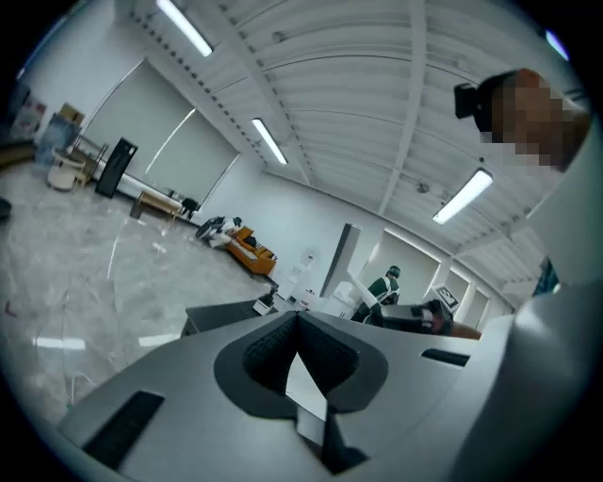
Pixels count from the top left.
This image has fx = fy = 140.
For this photo, is the spot at (x=418, y=276) or the spot at (x=212, y=153) closer to the camera?
=> The spot at (x=418, y=276).
For this photo, is the spot at (x=252, y=111) or the spot at (x=187, y=284) closer to the camera?
=> The spot at (x=187, y=284).
For this photo, is the spot at (x=338, y=151) or the spot at (x=371, y=185) closer to the camera?
=> The spot at (x=338, y=151).
What distance separates the spot at (x=212, y=153) from the spot at (x=338, y=151)?
=> ~3.37m.
For this image, determine the depth of the spot at (x=360, y=168).
=> ~2.35m.
